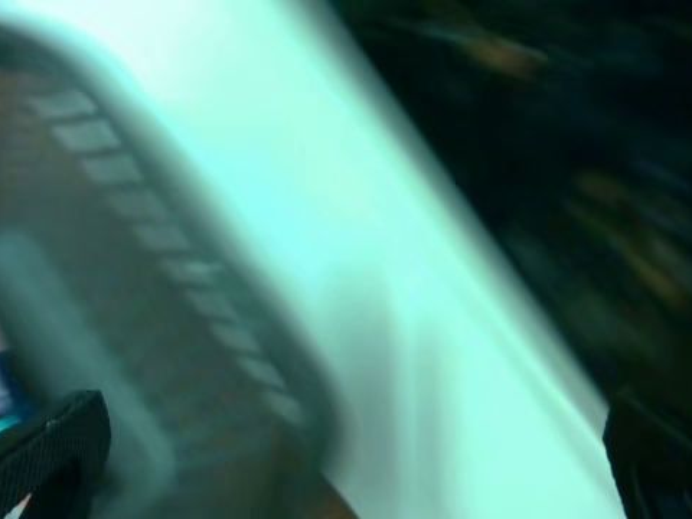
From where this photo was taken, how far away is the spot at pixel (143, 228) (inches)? 15.6 in
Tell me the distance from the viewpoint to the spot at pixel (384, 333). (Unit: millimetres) 451 mm
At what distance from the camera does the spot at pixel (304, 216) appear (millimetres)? 451 mm
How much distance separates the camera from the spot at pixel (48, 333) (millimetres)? 438 mm
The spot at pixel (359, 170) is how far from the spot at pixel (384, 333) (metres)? 0.160 m
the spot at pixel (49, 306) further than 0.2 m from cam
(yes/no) yes
